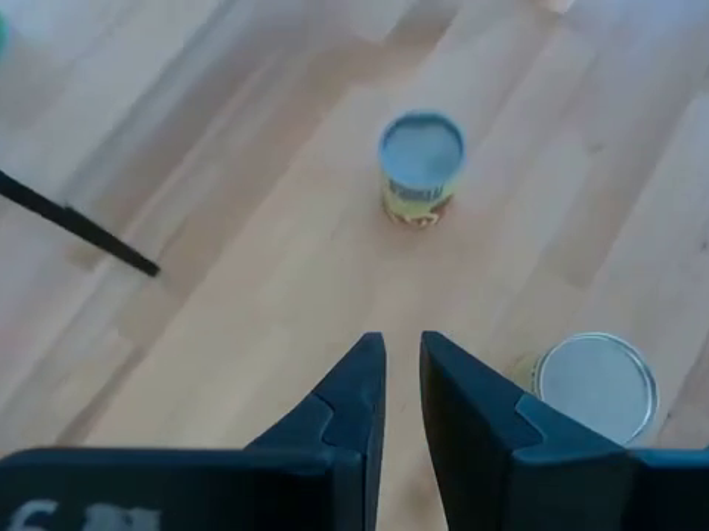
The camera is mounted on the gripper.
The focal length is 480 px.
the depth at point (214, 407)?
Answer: 38.9 centimetres
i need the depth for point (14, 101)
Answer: 31.3 centimetres
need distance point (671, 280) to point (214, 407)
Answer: 39.1 centimetres
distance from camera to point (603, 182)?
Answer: 42.3 centimetres
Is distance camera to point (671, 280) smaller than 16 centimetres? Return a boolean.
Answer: false
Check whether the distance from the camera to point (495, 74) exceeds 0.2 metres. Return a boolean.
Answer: true
